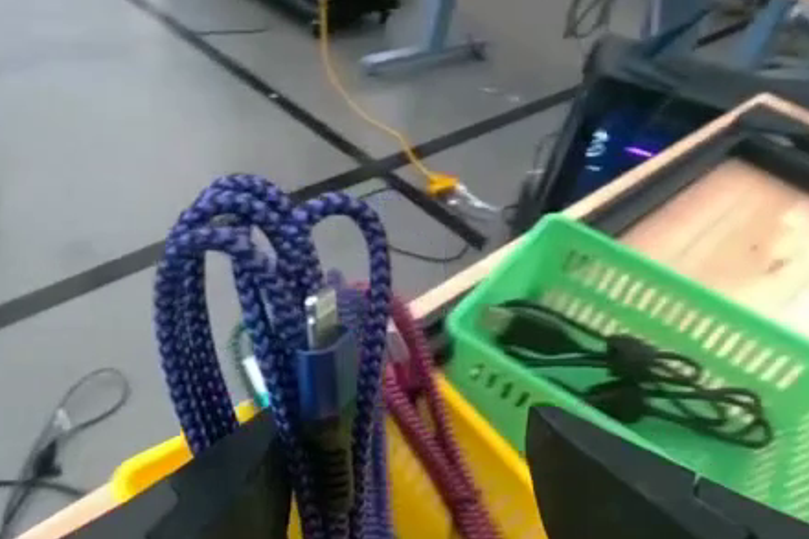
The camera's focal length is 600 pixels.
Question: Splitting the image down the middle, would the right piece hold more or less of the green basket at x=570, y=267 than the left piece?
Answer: more

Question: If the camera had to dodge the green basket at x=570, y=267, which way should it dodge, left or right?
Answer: left

